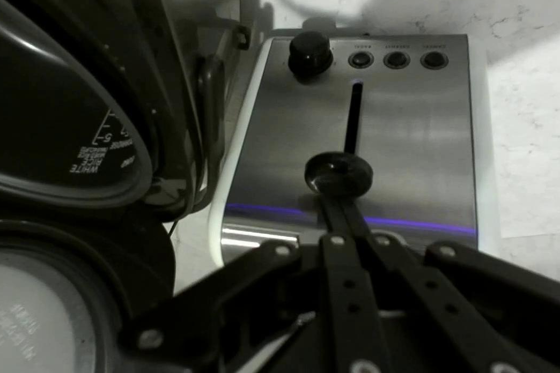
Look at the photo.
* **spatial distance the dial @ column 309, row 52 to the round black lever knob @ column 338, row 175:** 10.5 centimeters
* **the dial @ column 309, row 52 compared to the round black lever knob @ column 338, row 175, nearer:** the round black lever knob
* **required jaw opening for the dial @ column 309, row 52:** 2.8 centimeters
